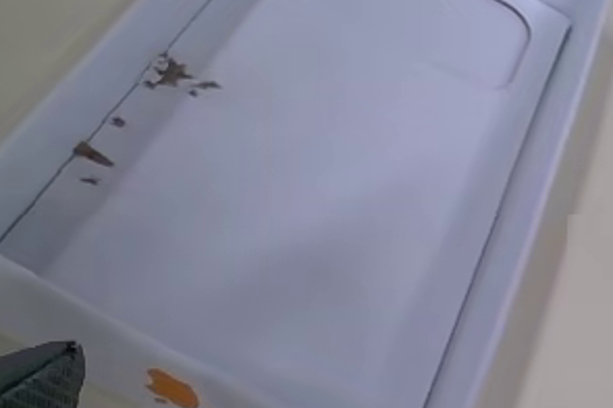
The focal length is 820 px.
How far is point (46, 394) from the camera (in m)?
0.09
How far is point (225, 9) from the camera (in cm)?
23.5
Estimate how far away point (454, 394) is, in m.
0.18
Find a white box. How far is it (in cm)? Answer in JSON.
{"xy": [275, 200], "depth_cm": 20.6}
